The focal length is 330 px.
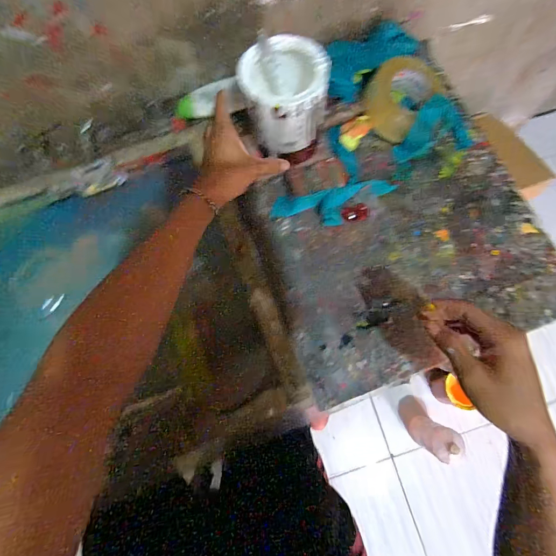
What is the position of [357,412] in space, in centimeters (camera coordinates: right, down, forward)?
(25.6, 42.0, 104.5)

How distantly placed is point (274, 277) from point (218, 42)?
386 millimetres

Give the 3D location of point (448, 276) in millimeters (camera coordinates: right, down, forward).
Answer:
(261, -3, 486)

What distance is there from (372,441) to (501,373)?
0.856 meters

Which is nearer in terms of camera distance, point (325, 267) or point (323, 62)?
point (323, 62)

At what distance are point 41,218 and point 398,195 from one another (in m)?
0.565

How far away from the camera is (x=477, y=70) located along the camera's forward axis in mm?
711

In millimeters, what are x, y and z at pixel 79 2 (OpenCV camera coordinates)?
(-257, -361, 424)

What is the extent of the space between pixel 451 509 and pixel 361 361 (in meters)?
0.788

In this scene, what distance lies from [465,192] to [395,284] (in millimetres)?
200

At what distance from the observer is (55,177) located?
528 mm

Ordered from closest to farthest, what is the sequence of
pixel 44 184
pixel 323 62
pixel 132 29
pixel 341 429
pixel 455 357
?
1. pixel 455 357
2. pixel 323 62
3. pixel 132 29
4. pixel 44 184
5. pixel 341 429

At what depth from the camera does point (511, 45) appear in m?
0.674

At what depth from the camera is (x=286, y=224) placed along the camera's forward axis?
20.53 inches

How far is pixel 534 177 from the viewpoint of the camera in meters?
0.791

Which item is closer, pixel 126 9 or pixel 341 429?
pixel 126 9

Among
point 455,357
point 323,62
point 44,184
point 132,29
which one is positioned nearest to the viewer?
point 455,357

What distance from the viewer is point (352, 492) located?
1.025 m

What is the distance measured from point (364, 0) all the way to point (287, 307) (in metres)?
0.506

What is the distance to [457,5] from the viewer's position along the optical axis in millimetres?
544

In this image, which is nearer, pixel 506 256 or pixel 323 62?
pixel 323 62

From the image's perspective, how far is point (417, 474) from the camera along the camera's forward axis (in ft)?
3.186

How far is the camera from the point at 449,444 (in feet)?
2.598
